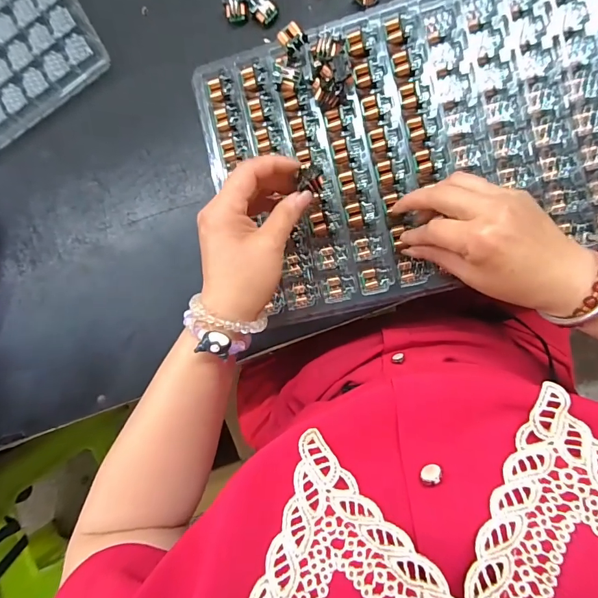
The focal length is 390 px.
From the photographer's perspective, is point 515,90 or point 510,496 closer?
point 510,496

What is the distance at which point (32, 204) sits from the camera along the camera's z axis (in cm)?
42.4

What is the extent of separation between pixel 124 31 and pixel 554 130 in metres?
0.409

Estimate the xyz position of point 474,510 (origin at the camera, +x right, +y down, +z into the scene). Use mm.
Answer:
(83, 99, 186)

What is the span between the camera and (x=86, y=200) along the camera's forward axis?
0.412 metres

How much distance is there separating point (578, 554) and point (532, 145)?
28.5 centimetres

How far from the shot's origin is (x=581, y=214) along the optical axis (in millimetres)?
306

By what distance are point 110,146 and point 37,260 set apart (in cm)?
14.6

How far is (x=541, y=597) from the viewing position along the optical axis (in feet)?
0.501

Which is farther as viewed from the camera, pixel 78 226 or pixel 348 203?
pixel 78 226

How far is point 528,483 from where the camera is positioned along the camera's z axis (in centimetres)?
18.4

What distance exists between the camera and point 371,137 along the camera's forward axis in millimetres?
328

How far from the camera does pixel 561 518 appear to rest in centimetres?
17.1

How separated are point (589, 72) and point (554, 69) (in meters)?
0.026

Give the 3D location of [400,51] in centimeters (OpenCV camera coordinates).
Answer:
(8.5, -20.6, 31.8)

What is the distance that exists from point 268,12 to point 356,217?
21.0cm

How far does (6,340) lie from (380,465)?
17.04 inches

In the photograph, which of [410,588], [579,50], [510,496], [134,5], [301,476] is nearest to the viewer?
[410,588]

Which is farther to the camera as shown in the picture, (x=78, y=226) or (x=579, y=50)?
(x=78, y=226)

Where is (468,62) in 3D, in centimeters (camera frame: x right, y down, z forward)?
(14.1, -19.7, 31.7)

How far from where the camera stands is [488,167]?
1.046ft

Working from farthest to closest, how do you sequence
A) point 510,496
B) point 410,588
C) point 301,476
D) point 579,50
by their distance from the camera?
1. point 579,50
2. point 301,476
3. point 510,496
4. point 410,588

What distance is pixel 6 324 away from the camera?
43.8cm
